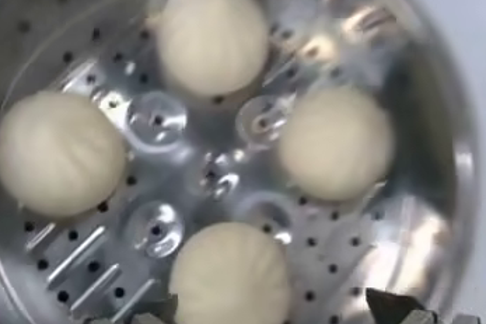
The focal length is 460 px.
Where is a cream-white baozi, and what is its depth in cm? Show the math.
Pixel: (59, 147)
Opposite edges: (15, 103), (97, 203)
Apparent span = √((97 − 15)² + (203 − 103)²) = 129 px
True span ≈ 7.2 cm
Depth = focal length × true span ÷ apparent span = 460 × 7.2 ÷ 129 = 25.7 cm
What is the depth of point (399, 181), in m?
0.311
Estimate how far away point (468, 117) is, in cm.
26.6
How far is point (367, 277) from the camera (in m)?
0.310
